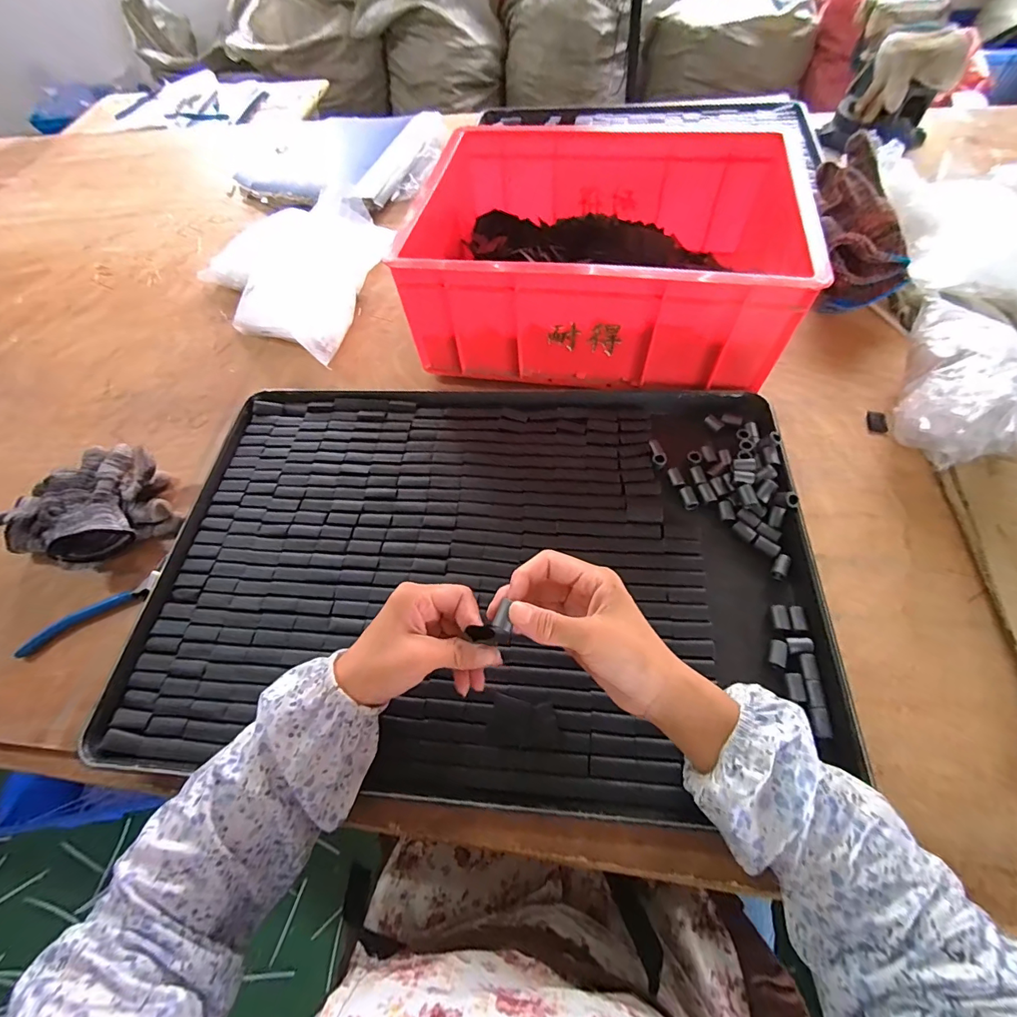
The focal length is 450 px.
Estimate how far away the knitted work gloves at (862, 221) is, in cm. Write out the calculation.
Edges: (861, 130), (864, 307)
True span ≈ 21.5 cm
Apparent span = √((864 - 861)² + (307 - 130)²) = 177 px
Distance from the camera = focal length · true span / apparent span = 450 · 21.5 / 177 = 54.7 cm
